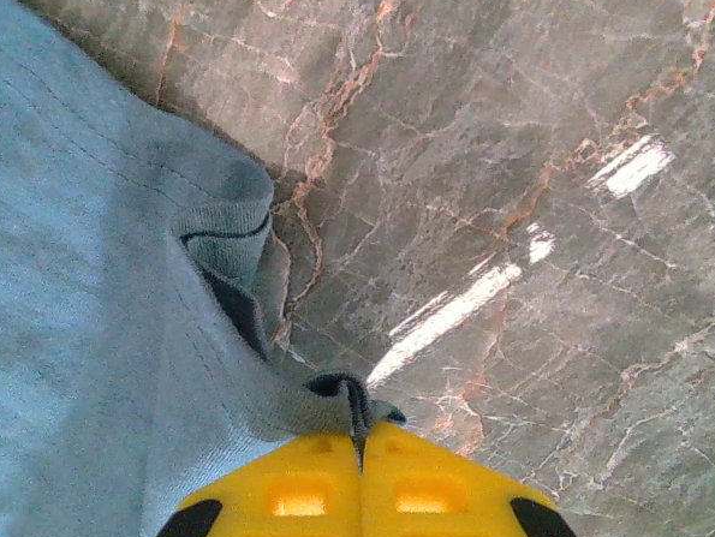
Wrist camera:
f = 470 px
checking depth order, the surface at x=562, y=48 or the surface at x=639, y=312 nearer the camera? The nearer one is the surface at x=562, y=48.
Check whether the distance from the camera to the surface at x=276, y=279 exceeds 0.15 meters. No.
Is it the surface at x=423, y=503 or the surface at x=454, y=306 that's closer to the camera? Pretty sure it's the surface at x=423, y=503.
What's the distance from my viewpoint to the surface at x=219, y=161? Estimated at 0.108 meters.
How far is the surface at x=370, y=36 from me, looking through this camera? 0.093 meters or so.
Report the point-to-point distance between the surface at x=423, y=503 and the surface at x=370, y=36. Just about 0.086 meters.
